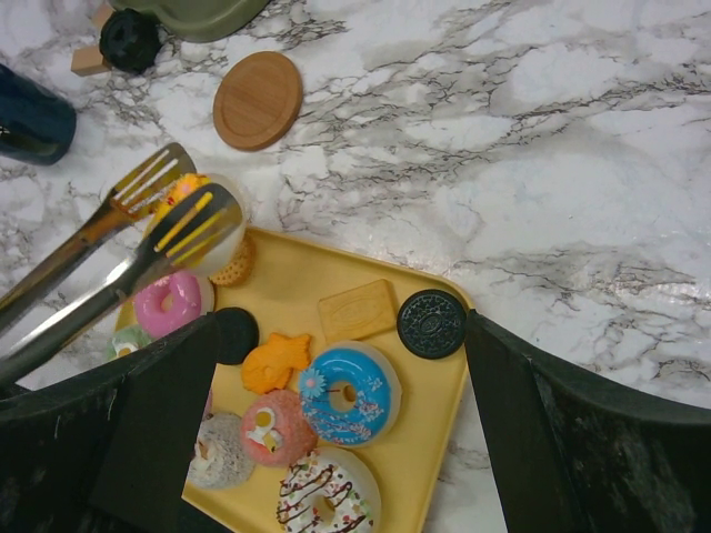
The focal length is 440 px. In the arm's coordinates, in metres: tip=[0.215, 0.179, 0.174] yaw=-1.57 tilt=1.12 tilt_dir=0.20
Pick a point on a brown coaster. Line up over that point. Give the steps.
Brown coaster: pixel (260, 93)
Spot straight below the gripper: (436, 340)
Offset right in the image ~ -0.143 m
Offset up in the image ~ 0.215 m
Image right, in the arm's axes = (cos(yaw), sin(yaw)) = (cos(-1.57), sin(-1.57)) = (0.001, -1.000)
Image up, in the arm's axes = (-sin(yaw), cos(yaw)) = (1.000, 0.001)
Move = offset right * image right + offset up * image up = -0.143 * (0.001, -1.000) + 0.215 * (1.000, 0.001) = (0.215, 0.143) m
New position = tip + move = (0.215, 0.179) + (0.215, 0.143) = (0.430, 0.322) m
Length of the move = sqrt(0.215**2 + 0.143**2) = 0.258 m
Lined up before the move (within 0.02 m)? 0.258 >= 0.02, so no
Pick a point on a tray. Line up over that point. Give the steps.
Tray: pixel (297, 272)
Spot straight below the gripper: (436, 340)
Offset right in the image ~ -0.109 m
Offset up in the image ~ 0.056 m
Image right, in the arm's axes = (cos(yaw), sin(yaw)) = (cos(-1.57), sin(-1.57)) = (0.001, -1.000)
Image up, in the arm's axes = (-sin(yaw), cos(yaw)) = (1.000, 0.001)
Move = offset right * image right + offset up * image up = -0.109 * (0.001, -1.000) + 0.056 * (1.000, 0.001) = (0.056, 0.109) m
New position = tip + move = (0.215, 0.179) + (0.056, 0.109) = (0.271, 0.288) m
Length of the move = sqrt(0.056**2 + 0.109**2) = 0.123 m
Lined up before the move (within 0.02 m)? 0.123 >= 0.02, so no
